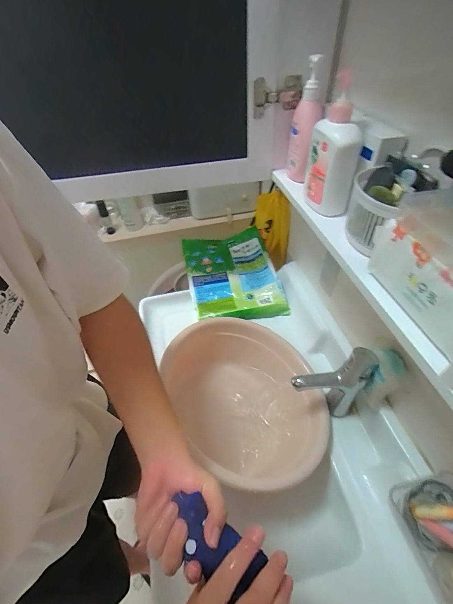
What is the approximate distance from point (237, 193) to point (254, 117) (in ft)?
1.547

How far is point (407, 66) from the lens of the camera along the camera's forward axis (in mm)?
316

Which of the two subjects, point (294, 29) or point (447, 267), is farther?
point (294, 29)

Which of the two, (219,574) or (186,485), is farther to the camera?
(186,485)

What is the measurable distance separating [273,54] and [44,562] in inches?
34.12

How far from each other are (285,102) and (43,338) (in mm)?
526

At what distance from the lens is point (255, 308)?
0.776 meters

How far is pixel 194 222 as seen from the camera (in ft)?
3.423

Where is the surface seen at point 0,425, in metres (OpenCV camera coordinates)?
(-0.206, 0.113, 0.260)

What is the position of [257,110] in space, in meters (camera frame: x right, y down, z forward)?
(0.054, -0.341, 0.508)

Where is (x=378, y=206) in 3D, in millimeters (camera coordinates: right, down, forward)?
(186, -117, 350)

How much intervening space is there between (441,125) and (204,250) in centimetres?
63.4

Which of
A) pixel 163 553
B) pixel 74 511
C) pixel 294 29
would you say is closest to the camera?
pixel 163 553

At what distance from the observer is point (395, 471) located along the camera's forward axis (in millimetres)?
509

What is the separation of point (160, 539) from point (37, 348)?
0.238 meters

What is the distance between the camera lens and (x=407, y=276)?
312mm

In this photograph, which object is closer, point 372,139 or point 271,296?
point 372,139

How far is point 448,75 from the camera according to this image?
35.8cm

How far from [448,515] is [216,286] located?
2.116 feet

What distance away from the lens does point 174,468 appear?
353 mm

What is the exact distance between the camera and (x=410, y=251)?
301mm

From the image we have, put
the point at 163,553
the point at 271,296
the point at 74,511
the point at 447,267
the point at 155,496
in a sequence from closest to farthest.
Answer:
the point at 447,267 → the point at 163,553 → the point at 155,496 → the point at 74,511 → the point at 271,296

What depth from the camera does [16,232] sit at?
0.238m
